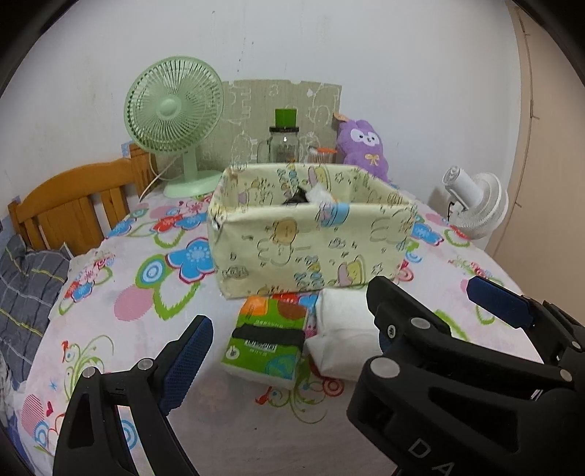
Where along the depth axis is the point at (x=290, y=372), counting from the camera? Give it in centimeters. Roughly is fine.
14 centimeters.

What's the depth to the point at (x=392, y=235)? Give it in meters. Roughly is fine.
0.20 meters.

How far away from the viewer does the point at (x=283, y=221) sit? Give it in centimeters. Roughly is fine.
17 centimeters.

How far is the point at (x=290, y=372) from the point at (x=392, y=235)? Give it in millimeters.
154 millimeters.

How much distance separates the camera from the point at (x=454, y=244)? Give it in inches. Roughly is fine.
13 inches.

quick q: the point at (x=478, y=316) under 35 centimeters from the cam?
Yes.

